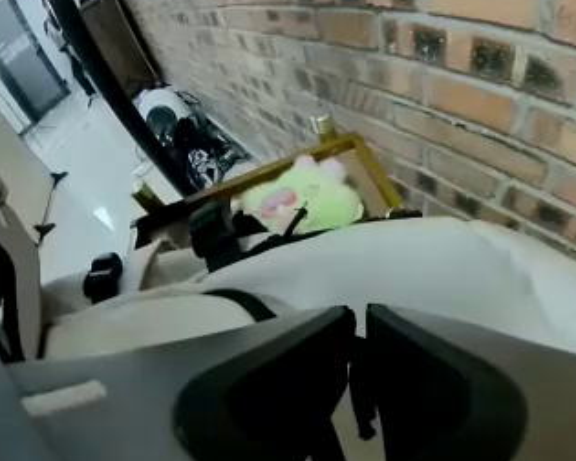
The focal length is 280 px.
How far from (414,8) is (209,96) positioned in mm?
1267

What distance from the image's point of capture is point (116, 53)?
6.676 ft

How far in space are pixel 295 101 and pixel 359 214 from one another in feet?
1.524

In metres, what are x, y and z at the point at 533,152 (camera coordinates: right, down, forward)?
(0.262, -0.075, 0.215)

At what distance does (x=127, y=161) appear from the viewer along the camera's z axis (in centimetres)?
199.4

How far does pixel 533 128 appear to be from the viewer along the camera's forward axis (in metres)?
0.197

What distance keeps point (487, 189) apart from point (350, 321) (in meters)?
0.331

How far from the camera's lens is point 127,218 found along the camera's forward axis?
165.4cm

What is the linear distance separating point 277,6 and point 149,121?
4.240 ft

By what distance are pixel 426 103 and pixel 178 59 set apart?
4.994ft

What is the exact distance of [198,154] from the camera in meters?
1.376

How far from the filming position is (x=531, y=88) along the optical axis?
6.66 inches

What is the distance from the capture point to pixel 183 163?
53.94 inches

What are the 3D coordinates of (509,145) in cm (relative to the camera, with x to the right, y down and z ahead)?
(24.6, -8.9, 23.5)

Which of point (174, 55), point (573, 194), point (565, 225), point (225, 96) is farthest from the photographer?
point (174, 55)

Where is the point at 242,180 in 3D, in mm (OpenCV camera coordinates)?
(-53, -56, 321)

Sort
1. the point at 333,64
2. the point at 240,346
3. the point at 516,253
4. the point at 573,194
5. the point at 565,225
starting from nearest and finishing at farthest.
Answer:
the point at 240,346
the point at 516,253
the point at 573,194
the point at 565,225
the point at 333,64

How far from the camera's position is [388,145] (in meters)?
0.428

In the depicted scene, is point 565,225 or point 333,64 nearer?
point 565,225

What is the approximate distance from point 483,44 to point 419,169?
24.3cm

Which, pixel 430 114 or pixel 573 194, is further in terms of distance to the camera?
pixel 430 114

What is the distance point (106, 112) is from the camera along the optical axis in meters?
2.651

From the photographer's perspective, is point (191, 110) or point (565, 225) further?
point (191, 110)
